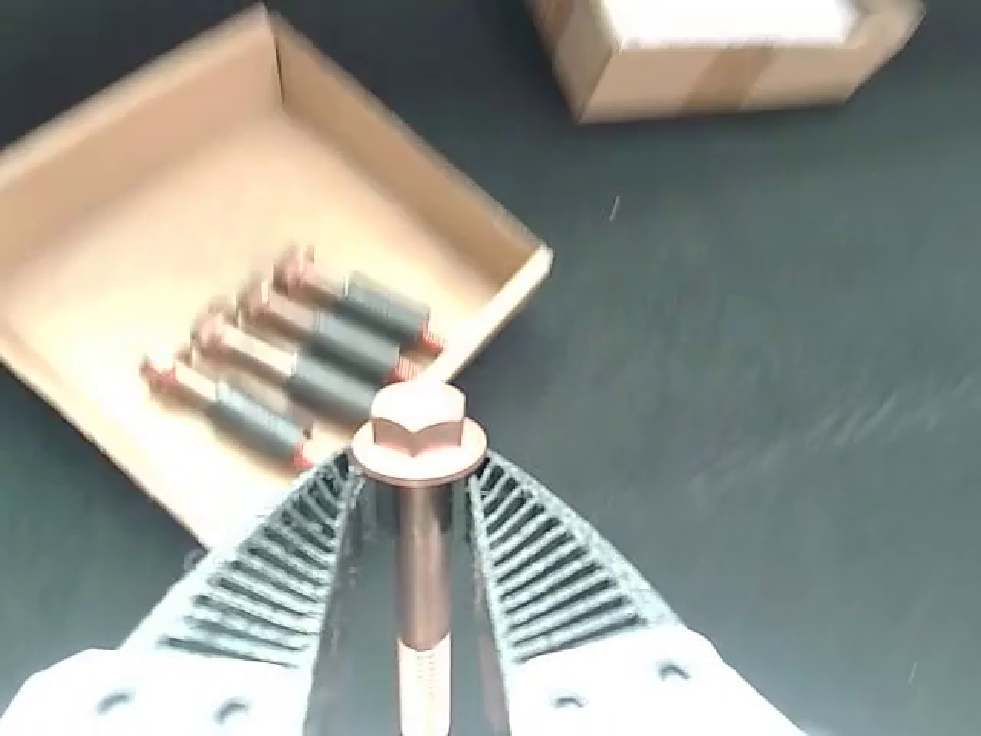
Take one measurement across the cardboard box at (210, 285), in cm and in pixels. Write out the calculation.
True span ≈ 17.7 cm
Opposite edges: (80, 430), (378, 101)
Apparent span = √((378 − 80)² + (430 − 101)²) = 444 px
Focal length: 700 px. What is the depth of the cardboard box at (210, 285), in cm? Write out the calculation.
Distance from the camera = focal length × true span ÷ apparent span = 700 × 17.7 ÷ 444 = 27.9 cm
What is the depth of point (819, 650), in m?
0.290
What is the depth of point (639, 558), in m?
0.284
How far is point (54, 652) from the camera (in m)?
0.215
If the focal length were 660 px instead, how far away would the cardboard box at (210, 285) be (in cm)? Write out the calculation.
Distance from the camera = focal length × true span ÷ apparent span = 660 × 17.7 ÷ 444 = 26.3 cm
